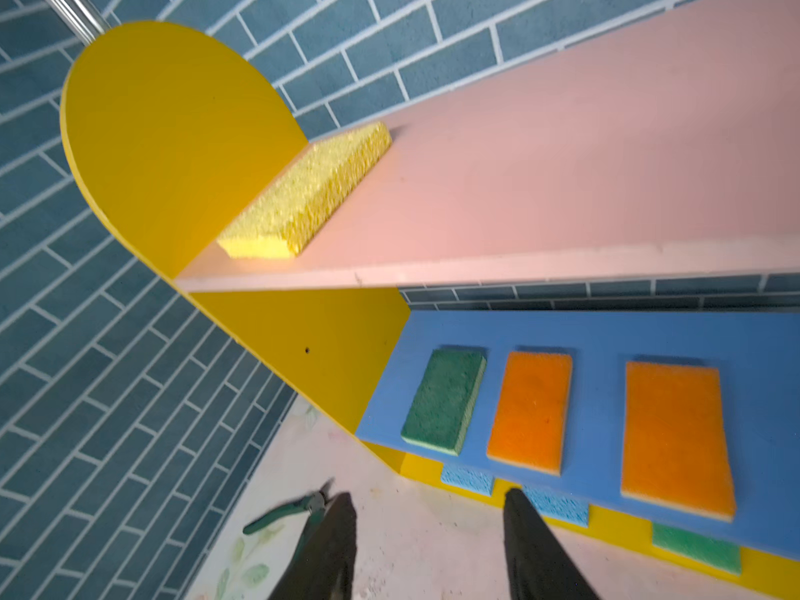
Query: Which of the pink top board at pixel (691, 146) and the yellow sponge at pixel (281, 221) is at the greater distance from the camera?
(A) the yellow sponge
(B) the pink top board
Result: (A)
